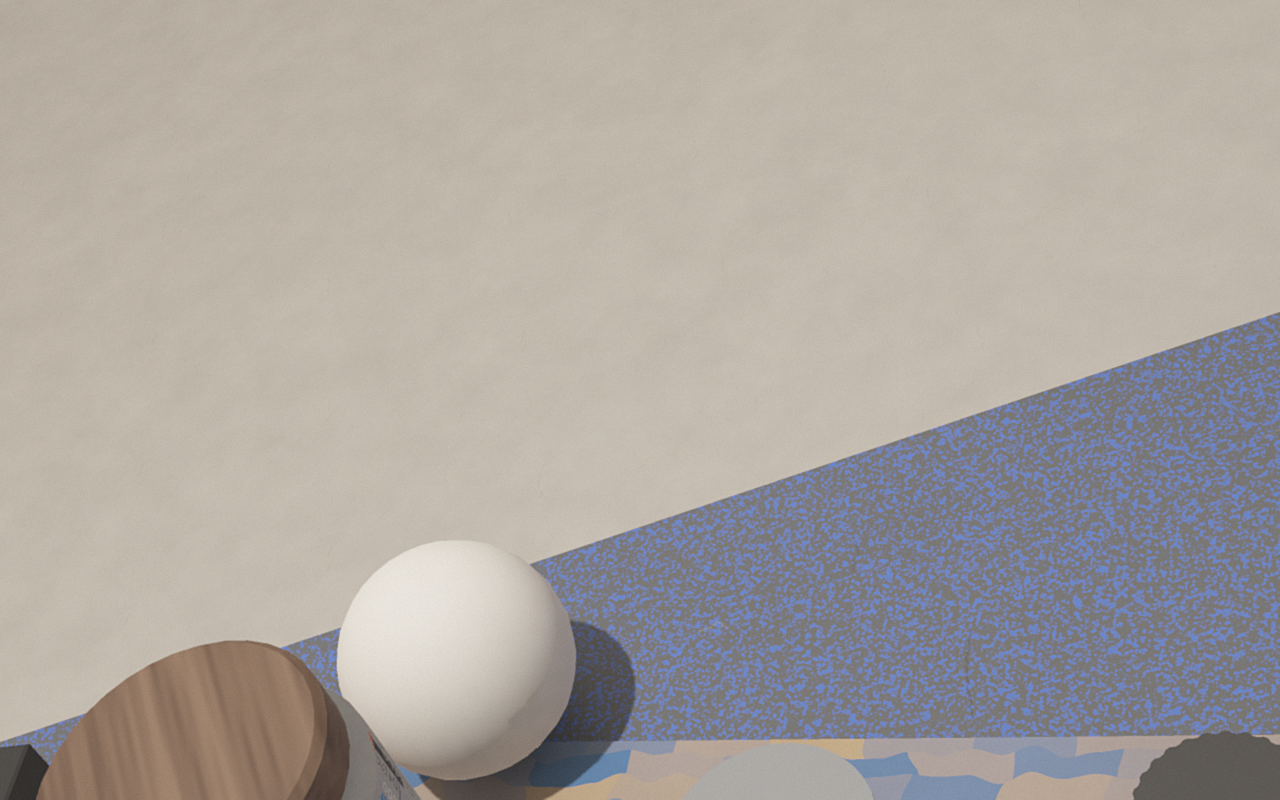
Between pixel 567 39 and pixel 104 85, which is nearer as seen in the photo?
pixel 567 39

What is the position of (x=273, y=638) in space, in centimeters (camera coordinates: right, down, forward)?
(-30.0, 19.5, 171.5)

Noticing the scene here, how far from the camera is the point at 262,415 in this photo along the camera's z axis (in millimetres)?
1930

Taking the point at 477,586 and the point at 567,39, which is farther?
the point at 567,39

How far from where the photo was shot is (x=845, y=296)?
5.800ft

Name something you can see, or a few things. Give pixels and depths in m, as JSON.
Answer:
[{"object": "ball", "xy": [457, 658], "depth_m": 0.555}]

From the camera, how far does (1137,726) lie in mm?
538

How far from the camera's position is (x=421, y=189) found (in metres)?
2.101

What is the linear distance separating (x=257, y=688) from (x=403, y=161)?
174.0cm

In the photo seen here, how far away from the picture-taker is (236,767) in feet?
1.409

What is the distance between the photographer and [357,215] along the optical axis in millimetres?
2108

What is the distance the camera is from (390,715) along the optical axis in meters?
0.561

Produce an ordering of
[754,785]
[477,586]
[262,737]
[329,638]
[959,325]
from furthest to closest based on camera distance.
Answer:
[959,325], [329,638], [477,586], [754,785], [262,737]

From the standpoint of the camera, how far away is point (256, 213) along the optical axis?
2175 mm

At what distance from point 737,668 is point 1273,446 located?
16.3cm

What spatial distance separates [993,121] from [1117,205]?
0.178 metres

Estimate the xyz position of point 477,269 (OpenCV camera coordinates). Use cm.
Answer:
(-15.3, -12.3, 197.4)

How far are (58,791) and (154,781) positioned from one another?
0.078 ft
